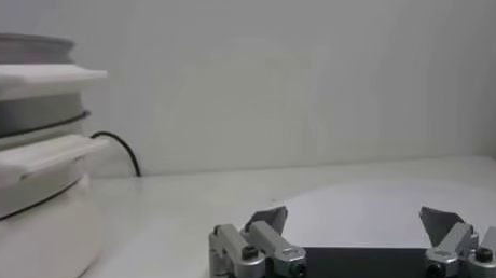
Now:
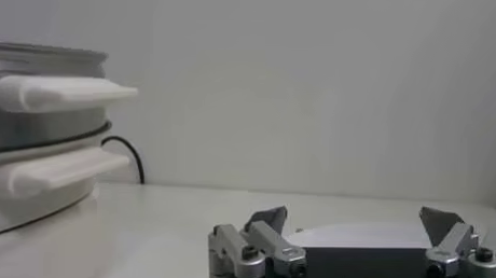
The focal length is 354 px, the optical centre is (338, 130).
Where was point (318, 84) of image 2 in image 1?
[299, 54]
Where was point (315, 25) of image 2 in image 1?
out of view
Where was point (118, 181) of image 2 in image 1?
[114, 176]
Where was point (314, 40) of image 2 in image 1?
[289, 10]
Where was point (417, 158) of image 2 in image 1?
[408, 117]
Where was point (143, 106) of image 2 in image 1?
[128, 98]
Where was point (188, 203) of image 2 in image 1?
[185, 188]
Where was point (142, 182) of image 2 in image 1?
[138, 175]
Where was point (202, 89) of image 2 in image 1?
[183, 75]
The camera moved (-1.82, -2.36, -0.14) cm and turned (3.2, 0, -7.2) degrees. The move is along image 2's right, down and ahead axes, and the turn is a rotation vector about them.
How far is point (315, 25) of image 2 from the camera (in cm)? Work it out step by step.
In image 1: out of view, so can't triangulate
Depth ≈ 59.8 cm
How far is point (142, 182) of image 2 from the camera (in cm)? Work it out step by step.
In image 1: (138, 175)
Lens distortion: small
Without the rotation = (138, 175) rotated by (-3.2, 0, 7.2) degrees = (131, 169)
Parallax in y = 169 - 182 = -13 px
Pixels from centre = 169 - 130 = 39 px
Depth = (focal length × move down - pixels from centre × move ahead) / parallax = (354 × (-2.36) - 39 × (-0.14)) / (-13) = (-835.44 - (-5.46)) / (-13) = -829.98 / (-13) = 63.8 cm
